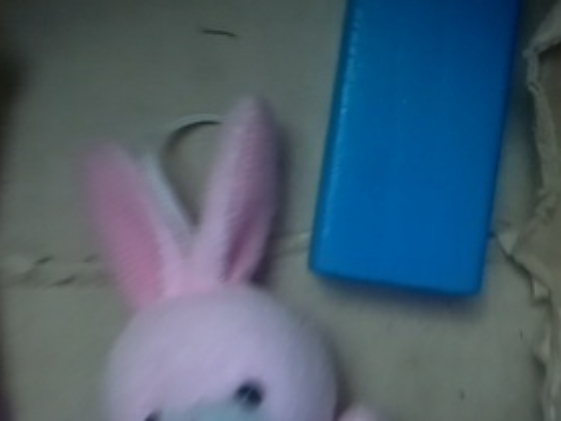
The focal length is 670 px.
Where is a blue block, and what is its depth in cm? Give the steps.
Position in the image: (429, 41)
Edge pixels: (335, 94), (502, 119)
Apparent size = sqrt((502 - 335)^2 + (119 - 94)^2) = 169 px
Physical size ≈ 2.9 cm
Depth = focal length * physical size / apparent size = 670 * 2.9 / 169 = 11.5 cm
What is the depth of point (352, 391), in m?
0.124
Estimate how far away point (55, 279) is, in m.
0.124
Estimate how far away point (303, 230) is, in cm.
12.4
